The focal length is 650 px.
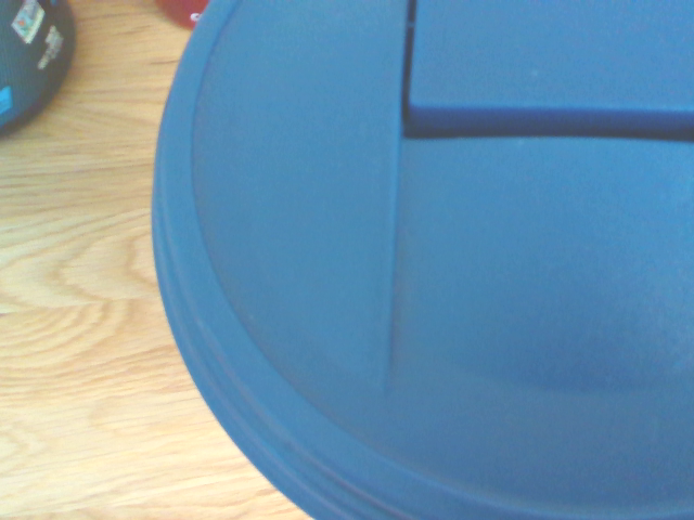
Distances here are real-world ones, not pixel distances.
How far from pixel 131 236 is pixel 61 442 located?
10.8 centimetres

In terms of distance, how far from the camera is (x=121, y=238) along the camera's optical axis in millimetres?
352

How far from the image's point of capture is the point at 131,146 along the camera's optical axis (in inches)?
14.57

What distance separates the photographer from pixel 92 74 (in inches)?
15.19

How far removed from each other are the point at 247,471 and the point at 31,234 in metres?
0.171

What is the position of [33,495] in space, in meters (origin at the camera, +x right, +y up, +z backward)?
(-0.147, -0.110, -0.312)

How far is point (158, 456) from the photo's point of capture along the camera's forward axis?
316 millimetres

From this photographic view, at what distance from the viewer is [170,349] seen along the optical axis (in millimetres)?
333

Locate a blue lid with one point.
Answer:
[433, 272]

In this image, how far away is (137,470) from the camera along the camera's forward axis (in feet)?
1.030

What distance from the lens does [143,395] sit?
325 mm

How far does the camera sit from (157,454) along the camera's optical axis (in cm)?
31.6

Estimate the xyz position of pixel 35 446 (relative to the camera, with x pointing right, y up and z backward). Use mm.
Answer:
(-150, -89, -319)

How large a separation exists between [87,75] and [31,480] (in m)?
0.224

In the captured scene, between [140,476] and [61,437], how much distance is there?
0.144 feet
